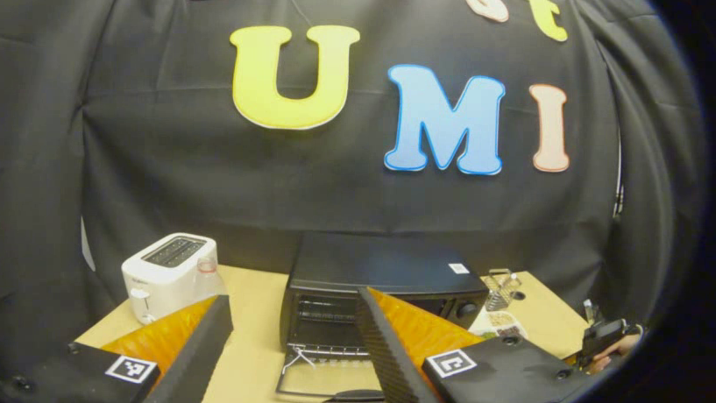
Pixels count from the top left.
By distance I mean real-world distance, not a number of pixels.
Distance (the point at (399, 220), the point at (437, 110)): 0.356 meters
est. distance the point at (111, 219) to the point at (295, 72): 0.779 meters
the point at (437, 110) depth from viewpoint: 0.716 meters
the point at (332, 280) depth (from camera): 0.442 meters
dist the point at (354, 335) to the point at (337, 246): 0.220 meters
